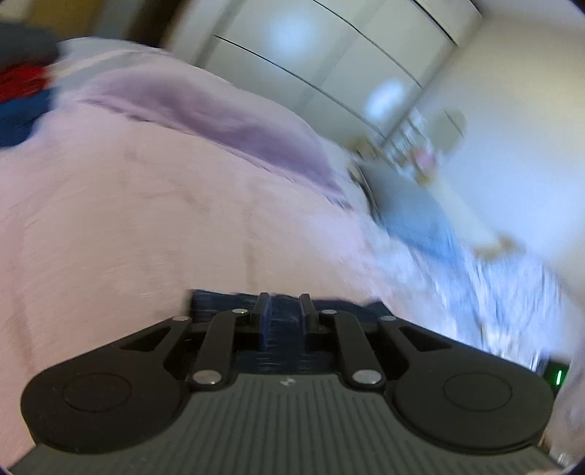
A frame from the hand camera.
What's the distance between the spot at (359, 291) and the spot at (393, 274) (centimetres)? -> about 20.9 centimetres
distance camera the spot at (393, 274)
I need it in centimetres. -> about 66.8 centimetres
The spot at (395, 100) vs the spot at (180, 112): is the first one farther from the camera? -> yes
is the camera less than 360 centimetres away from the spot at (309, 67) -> yes
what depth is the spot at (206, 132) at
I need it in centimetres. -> about 57.9 centimetres
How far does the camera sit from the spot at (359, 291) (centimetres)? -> about 50.9 centimetres
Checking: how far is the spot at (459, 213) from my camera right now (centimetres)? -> about 140.6 centimetres
